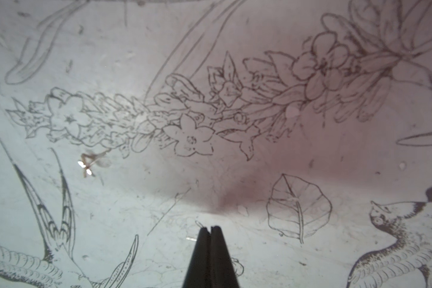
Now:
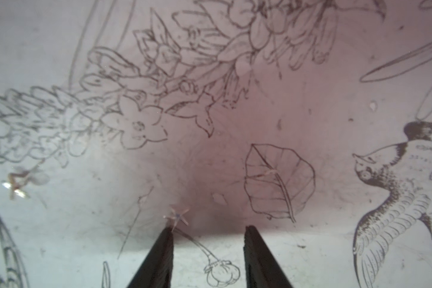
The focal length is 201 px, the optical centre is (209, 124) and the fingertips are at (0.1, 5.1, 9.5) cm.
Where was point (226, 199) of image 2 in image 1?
[248, 212]
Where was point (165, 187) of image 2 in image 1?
[200, 191]
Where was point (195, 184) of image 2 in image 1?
[225, 194]
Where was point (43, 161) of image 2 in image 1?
[110, 150]
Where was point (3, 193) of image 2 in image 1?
[73, 166]
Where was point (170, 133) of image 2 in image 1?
[216, 151]
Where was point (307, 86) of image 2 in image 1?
[345, 137]
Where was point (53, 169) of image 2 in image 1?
[115, 158]
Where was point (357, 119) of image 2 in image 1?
[384, 173]
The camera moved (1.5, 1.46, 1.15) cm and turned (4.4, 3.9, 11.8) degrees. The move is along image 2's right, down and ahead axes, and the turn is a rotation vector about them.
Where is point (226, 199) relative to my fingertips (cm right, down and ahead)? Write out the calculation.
Same point in image 1: (248, 212)
Lens distortion: small
Corrected for the turn = (248, 212) rotated by (-4.4, -3.9, -11.8) degrees = (254, 221)
Shift in x = 254 - 226 = 28 px
Pixels from centre = 254 - 209 = 45 px
Depth = (focal length * move right - pixels from centre * move ahead) / shift = (201 * 1.5 - 45 * 1.15) / 28 = (301.5 - 51.75) / 28 = 249.75 / 28 = 8.9 cm
Right of the camera: about 0.8 cm
Down from the camera: about 3.1 cm
From the fingertips = (right, down, depth) - fingertips = (0.8, 3.1, 8.9) - (0.1, 5.1, 9.5) = (0.7, -2.0, -0.6) cm
Would closing now pinch that exact spot? no
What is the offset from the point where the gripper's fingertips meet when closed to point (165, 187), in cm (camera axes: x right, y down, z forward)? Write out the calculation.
Same point in image 1: (200, 191)
Lens distortion: small
Corrected for the turn = (200, 191) rotated by (-4.4, -3.9, -11.8) degrees = (202, 211)
Shift in x = 202 - 165 = 37 px
Pixels from centre = 202 - 209 = -7 px
Depth = (focal length * move right - pixels from centre * move ahead) / shift = (201 * 1.5 - (-7) * 1.15) / 37 = (301.5 - (-8.05)) / 37 = 309.55 / 37 = 8.4 cm
Right of the camera: about -1.8 cm
Down from the camera: about 2.4 cm
From the fingertips = (right, down, depth) - fingertips = (-1.8, 2.4, 8.4) - (0.1, 5.1, 9.5) = (-1.9, -2.7, -1.1) cm
Would closing now pinch that exact spot? no
